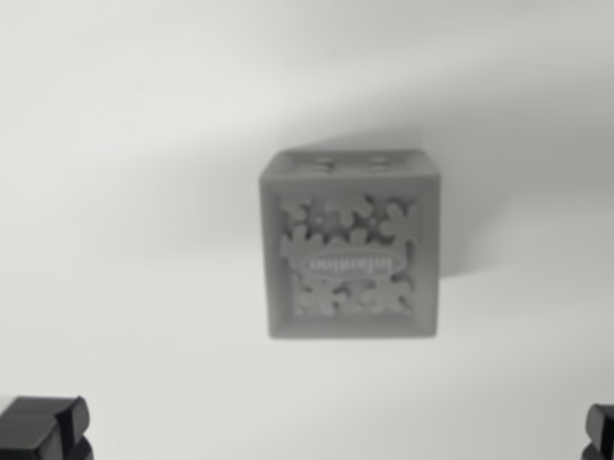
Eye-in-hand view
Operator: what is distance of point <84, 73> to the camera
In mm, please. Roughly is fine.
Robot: 237 mm.
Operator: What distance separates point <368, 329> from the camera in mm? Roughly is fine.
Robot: 199 mm.
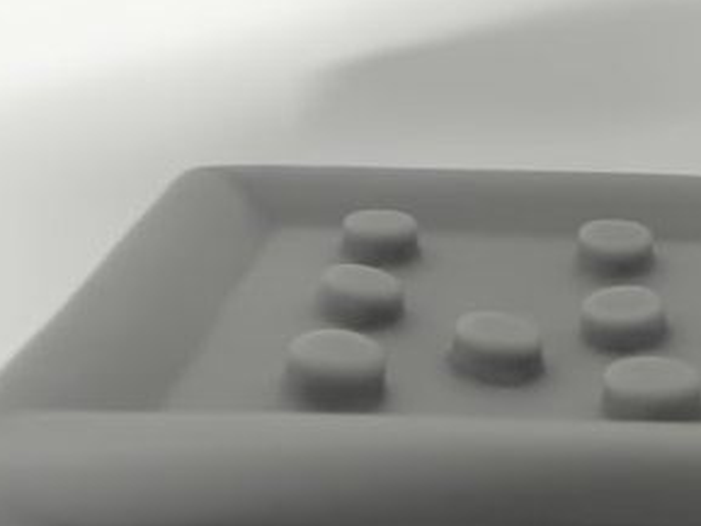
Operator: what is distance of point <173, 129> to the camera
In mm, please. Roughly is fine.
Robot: 153 mm.
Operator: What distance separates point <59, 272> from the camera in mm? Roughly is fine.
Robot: 160 mm.
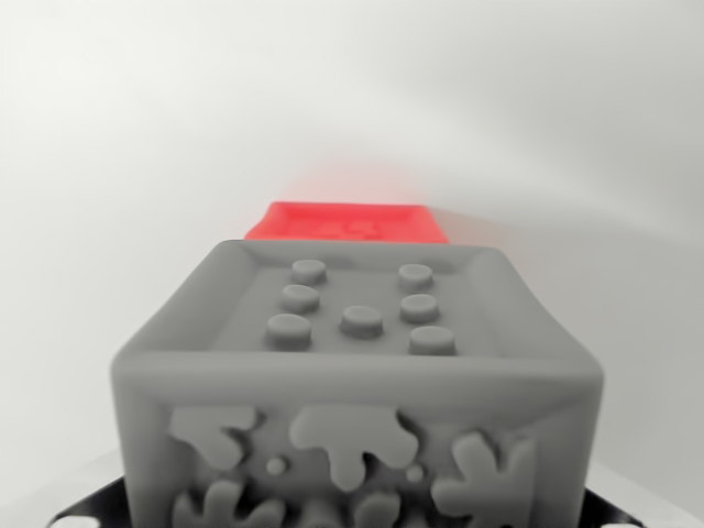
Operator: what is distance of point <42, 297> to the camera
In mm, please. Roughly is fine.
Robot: 202 mm.
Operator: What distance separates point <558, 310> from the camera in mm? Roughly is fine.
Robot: 204 mm.
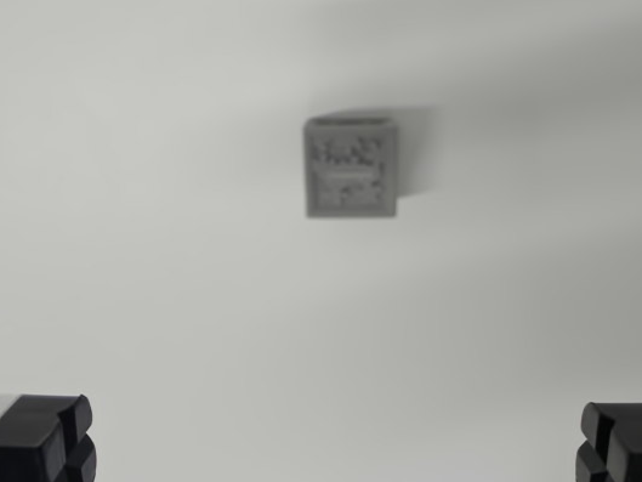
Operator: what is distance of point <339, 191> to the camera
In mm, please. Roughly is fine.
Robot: 363 mm.
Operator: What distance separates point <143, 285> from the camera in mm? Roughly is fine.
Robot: 442 mm.
